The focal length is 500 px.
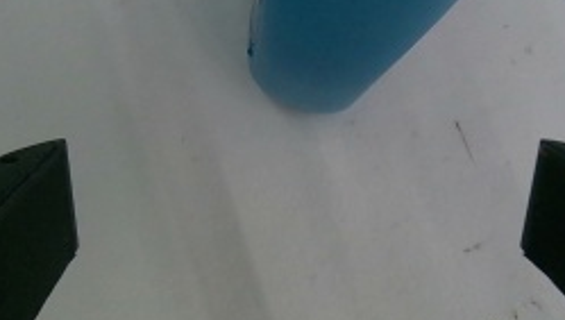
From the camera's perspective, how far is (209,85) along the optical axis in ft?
0.588

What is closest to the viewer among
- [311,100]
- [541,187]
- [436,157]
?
[541,187]

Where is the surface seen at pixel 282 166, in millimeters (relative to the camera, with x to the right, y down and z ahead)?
(0, 2, 179)

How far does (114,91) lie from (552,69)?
0.166m

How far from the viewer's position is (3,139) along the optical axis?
170 millimetres

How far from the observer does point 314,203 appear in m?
0.178

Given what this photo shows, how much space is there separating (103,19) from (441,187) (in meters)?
0.139

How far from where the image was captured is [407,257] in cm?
17.9

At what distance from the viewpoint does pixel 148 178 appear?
17.4cm

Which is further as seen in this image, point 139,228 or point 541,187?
point 139,228

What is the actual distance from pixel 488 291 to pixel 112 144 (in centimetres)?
14.3

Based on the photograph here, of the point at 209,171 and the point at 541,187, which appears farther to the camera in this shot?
the point at 209,171

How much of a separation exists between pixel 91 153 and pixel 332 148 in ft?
0.284

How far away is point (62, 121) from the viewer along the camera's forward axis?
0.566ft

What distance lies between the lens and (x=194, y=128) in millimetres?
177

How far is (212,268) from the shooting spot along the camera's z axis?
6.78 inches

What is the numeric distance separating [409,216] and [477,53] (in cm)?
6.8

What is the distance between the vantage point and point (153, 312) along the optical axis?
0.169 m

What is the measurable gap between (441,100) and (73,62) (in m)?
0.137

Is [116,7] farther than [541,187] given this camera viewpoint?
Yes

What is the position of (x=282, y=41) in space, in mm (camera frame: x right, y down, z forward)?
(0, -32, 132)

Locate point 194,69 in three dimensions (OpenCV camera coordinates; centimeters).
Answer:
(-3.3, -3.4, 17.9)

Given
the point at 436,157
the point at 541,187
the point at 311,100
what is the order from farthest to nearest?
the point at 436,157, the point at 311,100, the point at 541,187
